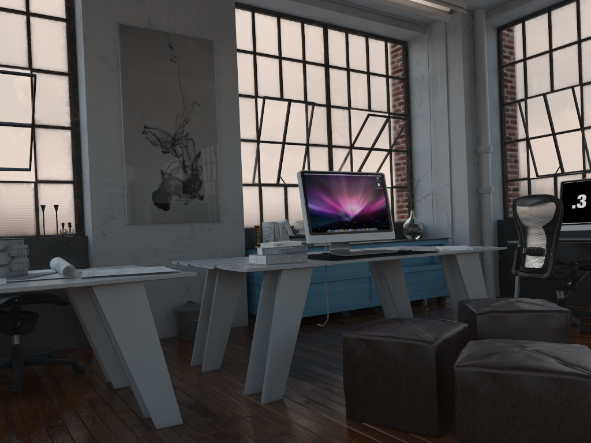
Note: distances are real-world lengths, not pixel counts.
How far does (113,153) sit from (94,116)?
320 millimetres

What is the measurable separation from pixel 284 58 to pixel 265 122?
2.54 ft

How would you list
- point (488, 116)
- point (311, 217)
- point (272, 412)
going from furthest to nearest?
point (488, 116) > point (311, 217) > point (272, 412)

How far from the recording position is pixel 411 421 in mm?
2143

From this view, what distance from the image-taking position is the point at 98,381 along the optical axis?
123 inches

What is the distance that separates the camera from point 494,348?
1.90m

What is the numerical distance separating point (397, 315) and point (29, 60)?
3.62 meters

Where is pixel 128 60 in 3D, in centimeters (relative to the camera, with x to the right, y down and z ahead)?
(-137, -144, 421)

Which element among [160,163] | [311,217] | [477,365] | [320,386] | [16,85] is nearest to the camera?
[477,365]

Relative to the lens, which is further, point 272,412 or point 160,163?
point 160,163

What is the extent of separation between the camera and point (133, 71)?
4.24 m

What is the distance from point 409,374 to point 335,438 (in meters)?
0.41

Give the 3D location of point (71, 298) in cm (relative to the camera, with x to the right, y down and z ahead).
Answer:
(-130, 36, 297)

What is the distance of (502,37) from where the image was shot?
19.8 feet

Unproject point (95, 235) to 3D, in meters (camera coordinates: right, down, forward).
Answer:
(-1.59, -0.01, 4.07)

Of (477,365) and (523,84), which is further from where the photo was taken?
(523,84)

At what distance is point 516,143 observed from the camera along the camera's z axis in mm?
5929

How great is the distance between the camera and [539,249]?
4115 mm

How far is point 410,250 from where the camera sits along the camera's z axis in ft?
11.0

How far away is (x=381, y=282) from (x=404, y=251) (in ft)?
3.04

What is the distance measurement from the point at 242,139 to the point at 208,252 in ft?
4.19

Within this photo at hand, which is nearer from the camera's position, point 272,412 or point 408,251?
point 272,412

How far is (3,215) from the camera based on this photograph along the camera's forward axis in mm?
4003
